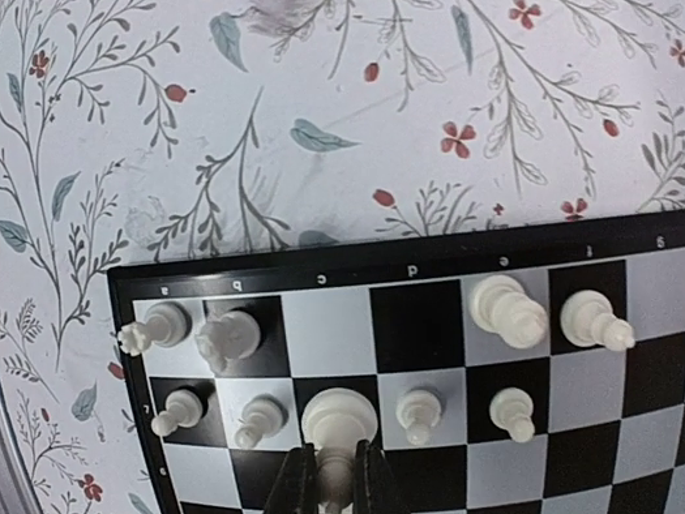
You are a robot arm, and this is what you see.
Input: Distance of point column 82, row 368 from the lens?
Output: Its depth is about 19.4 centimeters.
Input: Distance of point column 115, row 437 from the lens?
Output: Its depth is about 19.6 centimeters.
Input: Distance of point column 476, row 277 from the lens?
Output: Its depth is about 14.7 centimeters.
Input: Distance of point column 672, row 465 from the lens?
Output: Its depth is about 14.1 centimeters.
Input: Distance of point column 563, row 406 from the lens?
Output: Its depth is about 14.6 centimeters.
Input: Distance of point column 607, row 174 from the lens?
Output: Its depth is about 15.2 centimeters.
